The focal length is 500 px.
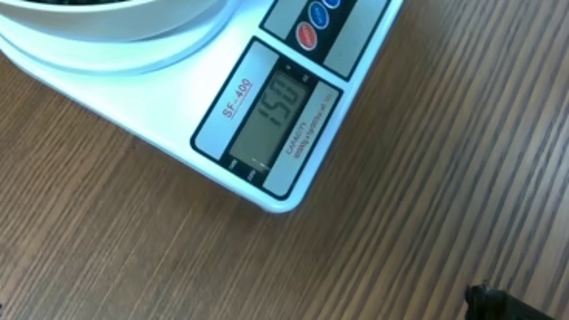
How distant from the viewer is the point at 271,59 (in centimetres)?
25.9

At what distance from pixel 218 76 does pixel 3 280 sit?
14.5 centimetres

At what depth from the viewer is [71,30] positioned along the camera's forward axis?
0.602 ft

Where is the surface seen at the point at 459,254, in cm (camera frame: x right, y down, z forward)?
(9.3, 5.0, 27.9)

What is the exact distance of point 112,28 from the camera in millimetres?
186

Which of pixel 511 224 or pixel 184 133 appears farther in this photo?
pixel 511 224

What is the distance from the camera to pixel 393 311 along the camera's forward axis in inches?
10.48

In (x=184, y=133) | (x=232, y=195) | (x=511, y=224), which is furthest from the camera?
(x=511, y=224)

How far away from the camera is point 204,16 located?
235 millimetres

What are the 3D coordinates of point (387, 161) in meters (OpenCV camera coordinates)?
(0.056, 0.000, 0.282)

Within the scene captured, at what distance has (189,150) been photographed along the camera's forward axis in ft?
0.793

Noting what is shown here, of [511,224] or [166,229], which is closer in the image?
[166,229]

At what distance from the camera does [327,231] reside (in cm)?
26.8

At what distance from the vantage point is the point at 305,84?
26.2cm

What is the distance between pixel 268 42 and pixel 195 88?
4.6 centimetres

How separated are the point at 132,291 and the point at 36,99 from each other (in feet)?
0.369

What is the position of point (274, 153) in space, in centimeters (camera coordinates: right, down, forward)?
(-0.6, -0.3, 25.2)

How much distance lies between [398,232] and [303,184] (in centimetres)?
6.0

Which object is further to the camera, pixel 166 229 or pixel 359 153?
pixel 359 153

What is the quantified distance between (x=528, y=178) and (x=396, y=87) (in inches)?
3.53

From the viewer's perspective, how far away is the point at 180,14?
200 mm

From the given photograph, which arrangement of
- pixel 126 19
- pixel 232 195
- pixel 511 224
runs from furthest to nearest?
pixel 511 224 > pixel 232 195 > pixel 126 19

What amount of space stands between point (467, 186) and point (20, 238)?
0.780ft
